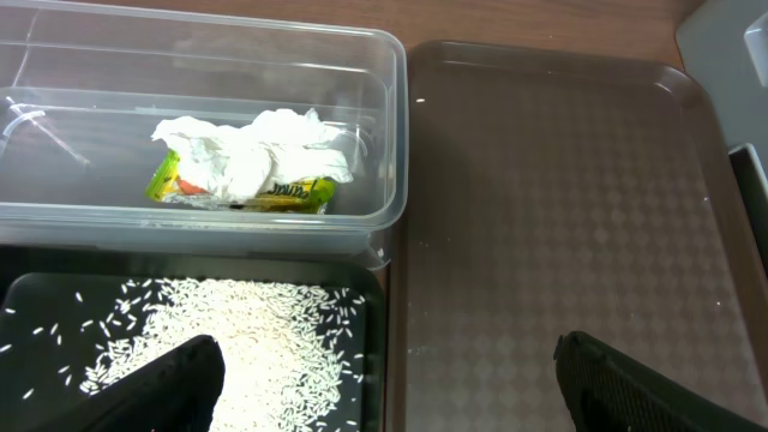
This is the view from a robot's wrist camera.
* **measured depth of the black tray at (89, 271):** 27.1 cm
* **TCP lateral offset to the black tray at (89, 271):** 20.9 cm left
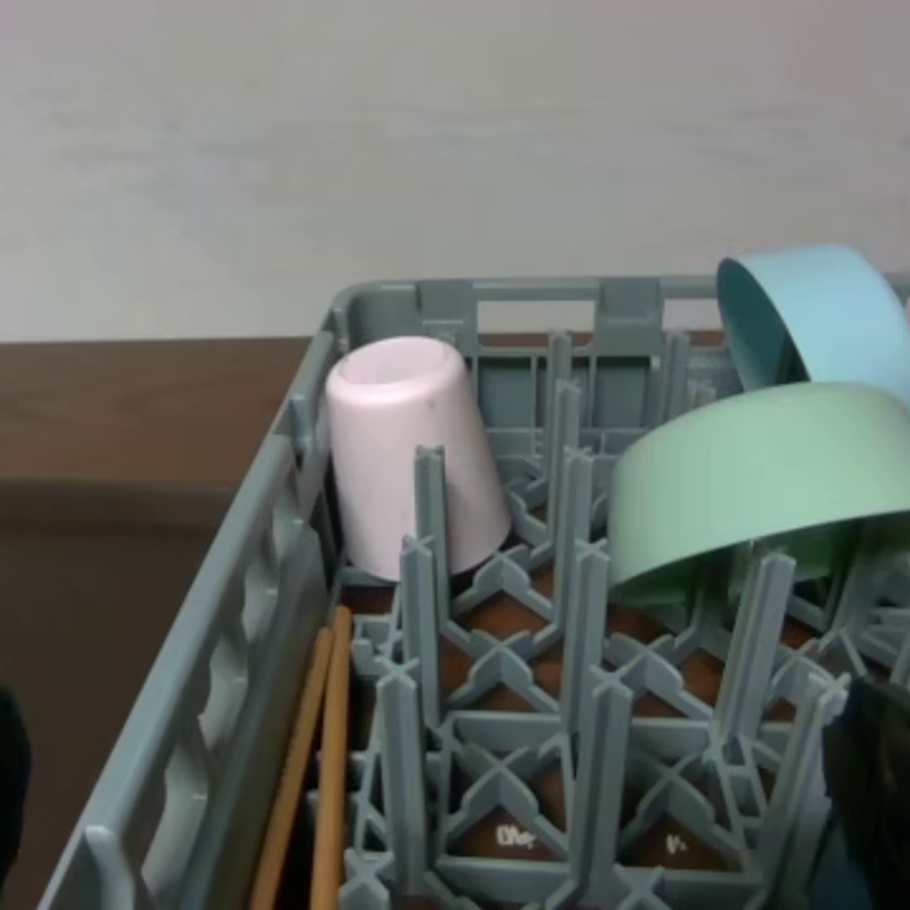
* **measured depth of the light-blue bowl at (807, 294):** 32.3 cm
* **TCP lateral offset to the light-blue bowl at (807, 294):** 15.4 cm right
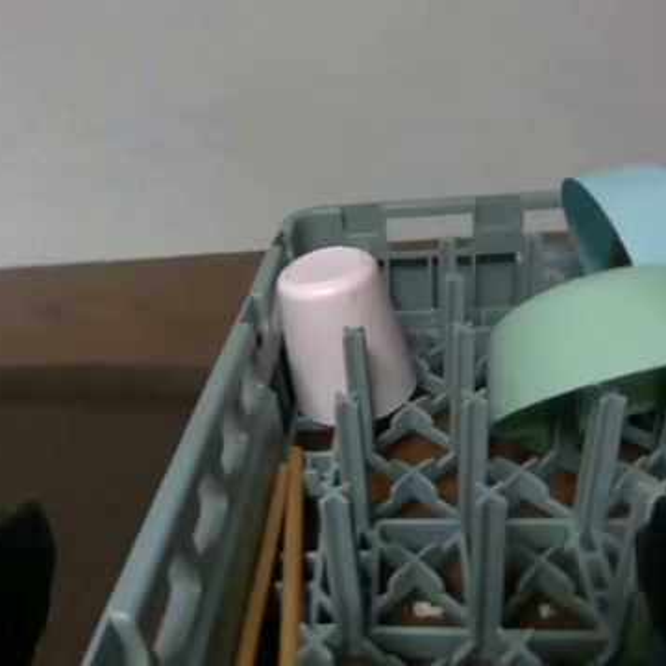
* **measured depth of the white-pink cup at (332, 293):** 31.5 cm
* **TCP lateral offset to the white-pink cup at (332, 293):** 0.4 cm left
